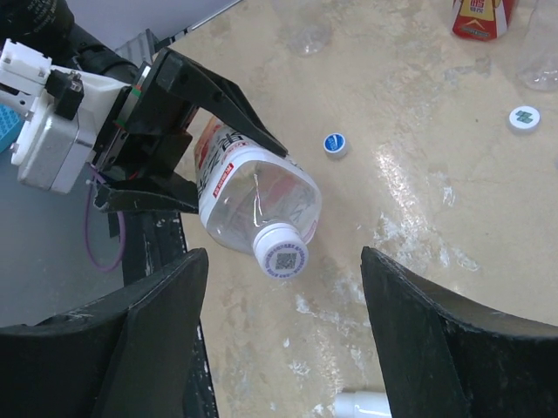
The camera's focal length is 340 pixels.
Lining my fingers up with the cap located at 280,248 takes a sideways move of 2 millimeters left.
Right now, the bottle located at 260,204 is 76 millimeters from the gripper tips.
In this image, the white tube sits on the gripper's right.
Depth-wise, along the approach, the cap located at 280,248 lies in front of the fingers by 27 millimeters.
